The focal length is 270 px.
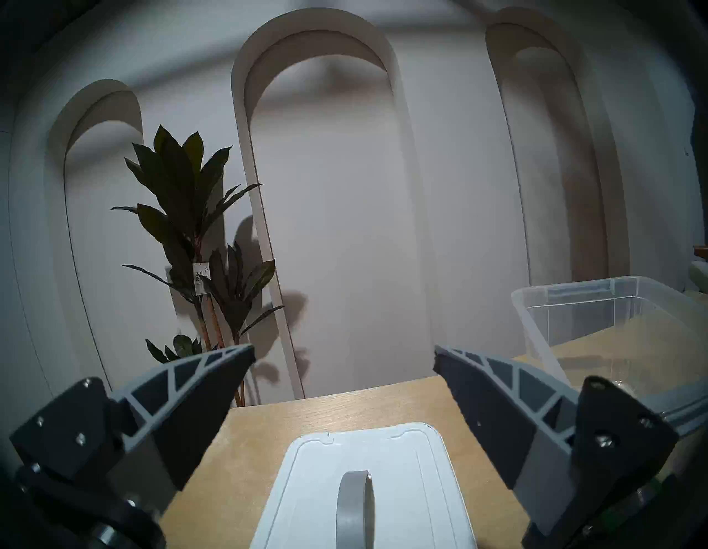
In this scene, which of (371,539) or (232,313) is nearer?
(371,539)

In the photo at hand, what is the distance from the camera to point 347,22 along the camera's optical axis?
122.9 centimetres

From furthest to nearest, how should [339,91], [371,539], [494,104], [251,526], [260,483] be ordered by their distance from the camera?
1. [339,91]
2. [494,104]
3. [260,483]
4. [251,526]
5. [371,539]

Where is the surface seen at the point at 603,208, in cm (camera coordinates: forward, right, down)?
(151.8, 169.4, -43.0)

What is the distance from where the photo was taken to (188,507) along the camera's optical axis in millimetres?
267

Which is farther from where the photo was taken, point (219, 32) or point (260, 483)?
point (219, 32)

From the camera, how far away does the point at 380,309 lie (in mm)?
1507

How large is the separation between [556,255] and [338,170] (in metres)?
1.424

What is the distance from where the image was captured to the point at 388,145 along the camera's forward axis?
4.651 ft

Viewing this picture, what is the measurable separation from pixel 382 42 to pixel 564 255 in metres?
1.636

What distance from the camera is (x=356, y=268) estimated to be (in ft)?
4.855

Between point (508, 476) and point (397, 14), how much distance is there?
177.4 centimetres

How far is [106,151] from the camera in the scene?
4.327 ft

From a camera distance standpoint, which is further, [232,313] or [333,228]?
[333,228]

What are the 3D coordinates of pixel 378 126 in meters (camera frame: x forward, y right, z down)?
(1.405, 0.152, -0.791)

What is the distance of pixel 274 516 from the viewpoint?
0.250m

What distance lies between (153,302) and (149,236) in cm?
37.5

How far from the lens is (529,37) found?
137.8 centimetres

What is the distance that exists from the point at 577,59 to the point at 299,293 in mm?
2384

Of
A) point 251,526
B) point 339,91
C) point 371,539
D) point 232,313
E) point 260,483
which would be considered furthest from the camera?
point 339,91

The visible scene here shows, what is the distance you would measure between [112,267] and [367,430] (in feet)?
5.846

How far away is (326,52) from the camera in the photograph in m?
1.349

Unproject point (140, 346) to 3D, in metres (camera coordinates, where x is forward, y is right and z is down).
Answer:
(1.455, -1.265, 0.439)
